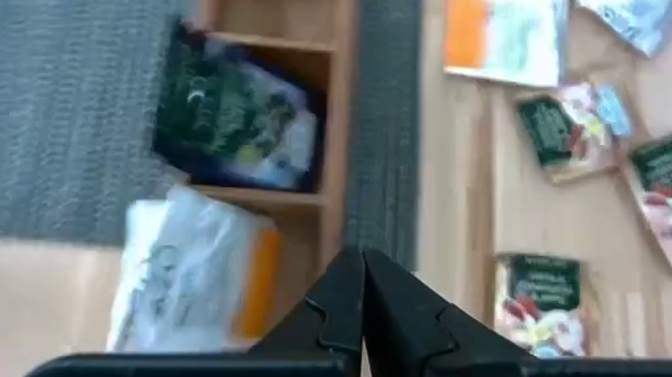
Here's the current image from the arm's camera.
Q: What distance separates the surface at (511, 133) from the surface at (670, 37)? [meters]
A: approx. 0.130m
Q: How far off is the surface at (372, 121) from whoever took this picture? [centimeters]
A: approx. 25.2cm
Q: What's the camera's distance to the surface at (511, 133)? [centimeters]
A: approx. 25.7cm
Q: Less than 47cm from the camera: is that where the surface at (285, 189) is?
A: yes
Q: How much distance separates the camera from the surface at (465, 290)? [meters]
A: approx. 0.237m
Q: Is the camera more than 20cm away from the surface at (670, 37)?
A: yes
